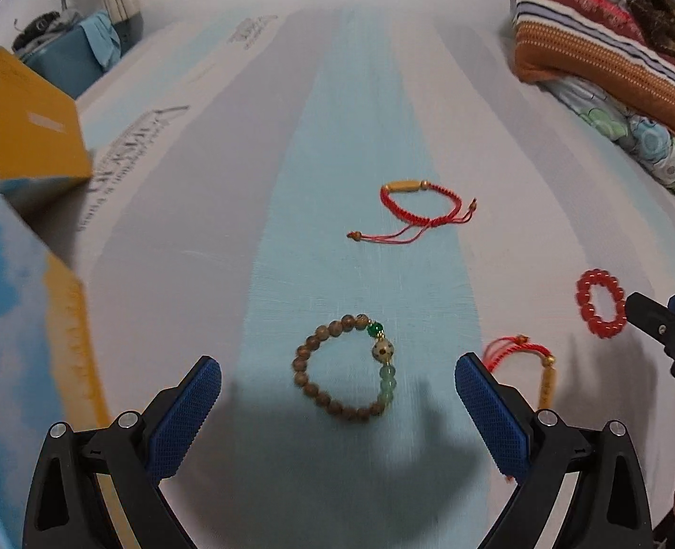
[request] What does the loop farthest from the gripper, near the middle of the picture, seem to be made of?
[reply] It seems to be made of braided red cord with a gold-coloured piece on it.
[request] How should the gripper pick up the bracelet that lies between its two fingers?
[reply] Pinch a section of the ring gently and lift slowly so its string isn't strained.
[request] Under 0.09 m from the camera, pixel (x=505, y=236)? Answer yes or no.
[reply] no
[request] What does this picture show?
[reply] A gripper with blue pads is held over a striped cloth surface with several bracelets on it, with folded fabrics at the upper right and a yellow and blue box-like object at the left.
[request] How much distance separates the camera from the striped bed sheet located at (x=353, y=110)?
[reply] approx. 0.318 m
